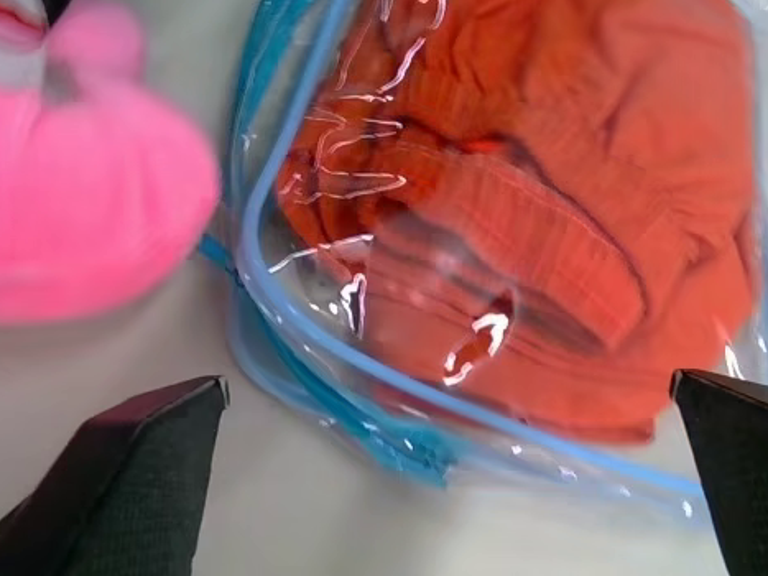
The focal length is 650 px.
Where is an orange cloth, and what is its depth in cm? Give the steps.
Pixel: (528, 120)
Edges: (325, 83), (750, 258)
Apparent span = sqrt((750 - 325)^2 + (258 - 83)^2) = 460 px
Physical span ≈ 14.8 cm
Distance = focal length * physical span / apparent span = 650 * 14.8 / 460 = 20.9 cm
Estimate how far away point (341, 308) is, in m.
0.173
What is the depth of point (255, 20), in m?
0.205
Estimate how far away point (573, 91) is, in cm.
20.7
